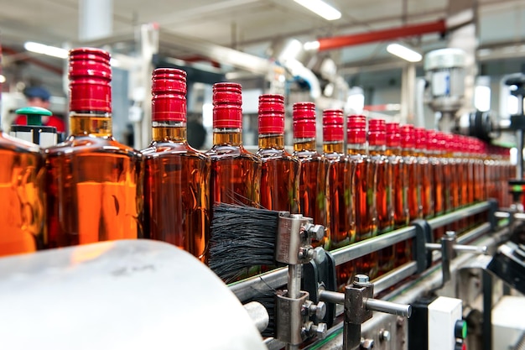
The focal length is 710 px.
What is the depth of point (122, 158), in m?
0.622
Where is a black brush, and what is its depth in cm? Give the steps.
Position in the image: (241, 239)
Endpoints: (216, 274), (265, 209)
Apparent span = sqrt((265 - 216)^2 + (274 - 209)^2) = 81 px
True span: about 7.8 cm
Distance from the camera = focal length * true span / apparent span = 710 * 7.8 / 81 = 68.4 cm
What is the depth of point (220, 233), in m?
0.687
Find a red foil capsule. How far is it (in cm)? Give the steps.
Position in the image: (90, 80)
Endpoints: (87, 48), (91, 111)
Apparent span = sqrt((91 - 87)^2 + (111 - 48)^2) = 63 px
True span: about 5.3 cm
Distance from the camera = focal length * true span / apparent span = 710 * 5.3 / 63 = 59.7 cm
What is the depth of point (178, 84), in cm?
65.8
